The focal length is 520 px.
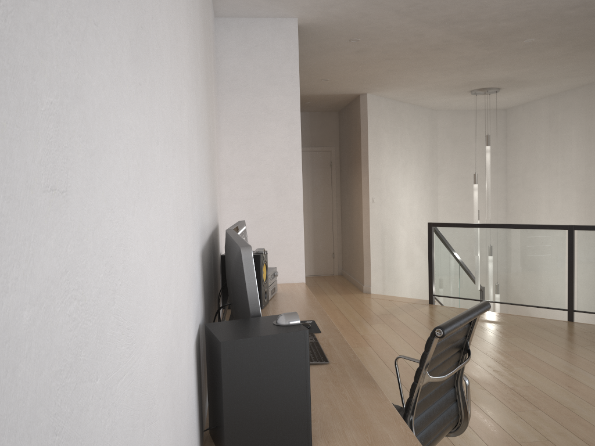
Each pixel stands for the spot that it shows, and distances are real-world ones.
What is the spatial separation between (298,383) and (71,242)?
1085 millimetres

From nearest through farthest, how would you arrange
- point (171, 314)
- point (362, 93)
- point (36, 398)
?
point (36, 398), point (171, 314), point (362, 93)

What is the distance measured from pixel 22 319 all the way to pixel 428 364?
5.29 feet

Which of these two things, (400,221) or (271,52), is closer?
(271,52)

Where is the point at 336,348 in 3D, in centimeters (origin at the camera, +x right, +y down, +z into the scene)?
(17, 55, 227)

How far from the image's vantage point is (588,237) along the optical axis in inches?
205

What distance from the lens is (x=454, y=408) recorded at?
2.08 meters

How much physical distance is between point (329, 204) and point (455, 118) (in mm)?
2578

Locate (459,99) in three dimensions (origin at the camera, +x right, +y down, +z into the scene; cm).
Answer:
(238, -182, 759)

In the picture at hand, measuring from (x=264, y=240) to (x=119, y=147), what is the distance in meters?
3.28

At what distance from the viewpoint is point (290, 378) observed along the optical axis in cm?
137

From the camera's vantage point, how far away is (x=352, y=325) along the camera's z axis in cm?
544

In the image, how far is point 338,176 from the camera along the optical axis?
8501 millimetres

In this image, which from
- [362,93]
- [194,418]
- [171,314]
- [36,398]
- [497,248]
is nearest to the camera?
[36,398]

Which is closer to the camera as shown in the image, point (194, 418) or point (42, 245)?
point (42, 245)

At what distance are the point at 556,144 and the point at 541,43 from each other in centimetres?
321

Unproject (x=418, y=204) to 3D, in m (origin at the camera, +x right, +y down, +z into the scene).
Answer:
(1.91, -0.29, 8.14)

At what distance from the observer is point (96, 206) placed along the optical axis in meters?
0.46

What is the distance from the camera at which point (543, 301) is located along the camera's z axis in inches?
217

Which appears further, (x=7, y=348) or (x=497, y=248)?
(x=497, y=248)

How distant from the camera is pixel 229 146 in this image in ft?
12.3

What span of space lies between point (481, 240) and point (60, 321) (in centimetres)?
597

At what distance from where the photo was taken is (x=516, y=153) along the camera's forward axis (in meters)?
8.49
